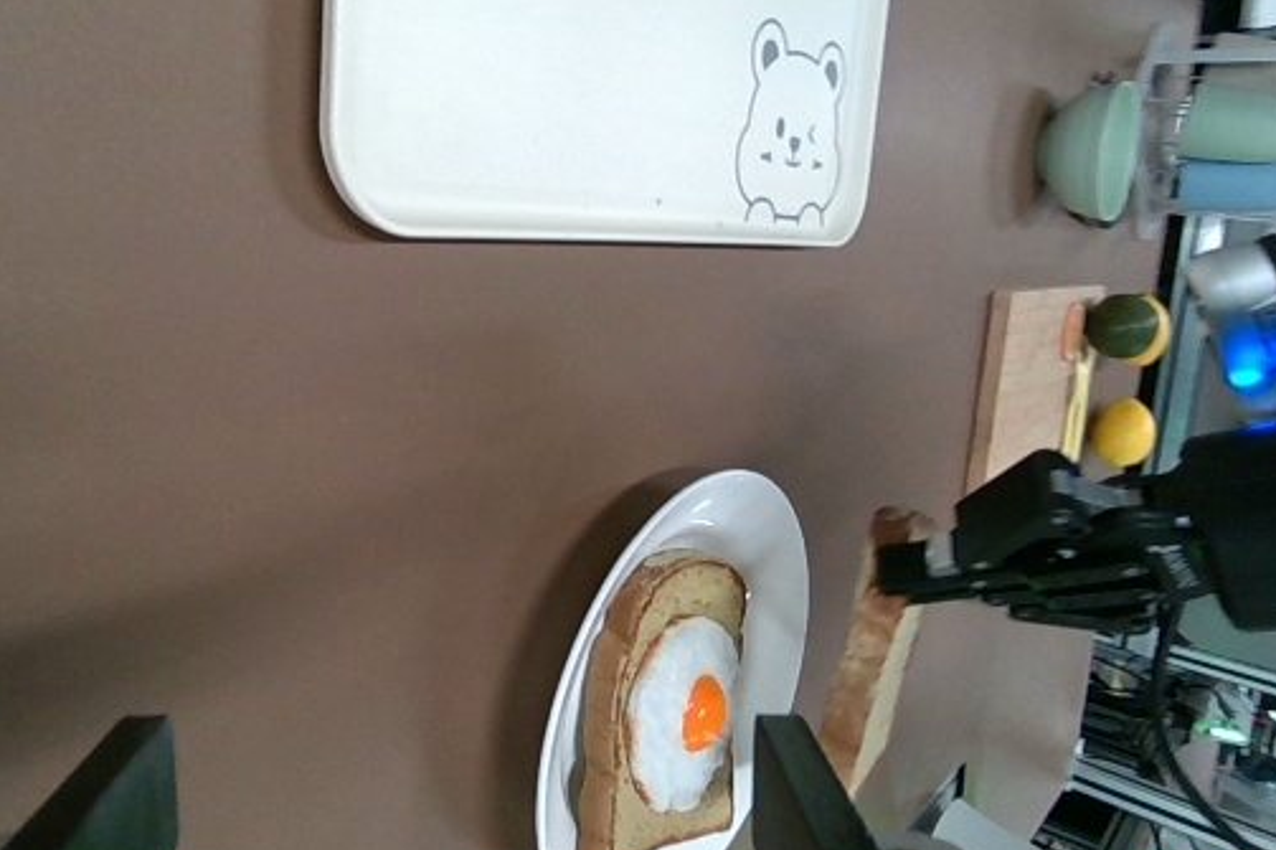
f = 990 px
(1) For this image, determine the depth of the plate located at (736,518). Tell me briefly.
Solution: I'd estimate 48.5 cm.
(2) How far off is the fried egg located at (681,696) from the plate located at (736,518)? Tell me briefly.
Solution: I'd say 9.1 cm.
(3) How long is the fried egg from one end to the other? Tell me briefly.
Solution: Maybe 8.7 cm.
